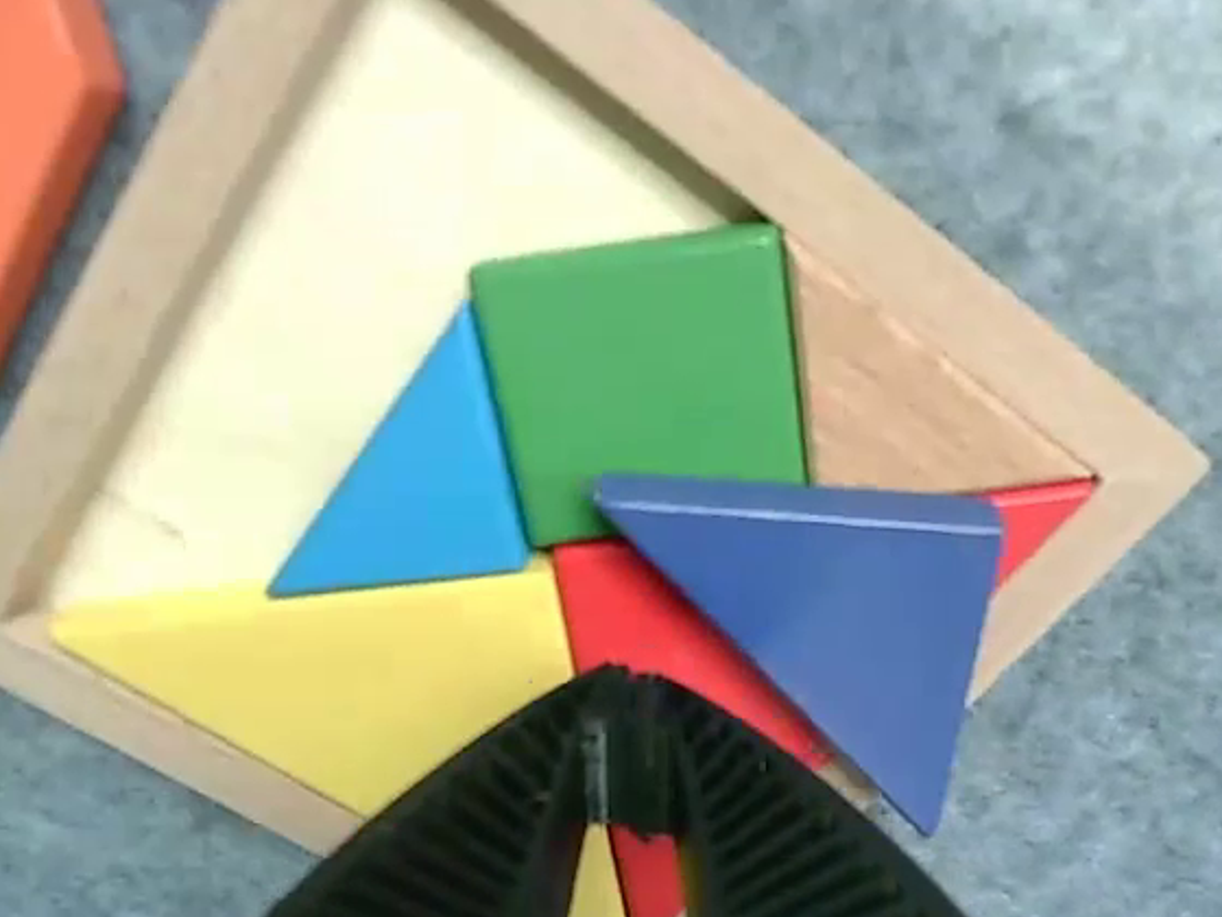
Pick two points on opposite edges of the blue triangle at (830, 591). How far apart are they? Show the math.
Real span ≈ 2.9 cm
Endpoints: (757, 665), (927, 495)
Span in pixels = √((927 − 757)² + (665 − 495)²) = 240 px
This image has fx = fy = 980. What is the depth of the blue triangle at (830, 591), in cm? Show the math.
Depth = focal length × real span / span in pixels = 980 × 2.9 / 240 = 11.8 cm
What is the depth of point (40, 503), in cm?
12.2
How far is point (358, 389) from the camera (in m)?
0.122
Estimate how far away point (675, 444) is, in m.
0.117
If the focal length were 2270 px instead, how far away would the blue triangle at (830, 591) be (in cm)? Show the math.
Depth = focal length × real span / span in pixels = 2270 × 2.9 / 240 = 27.4 cm
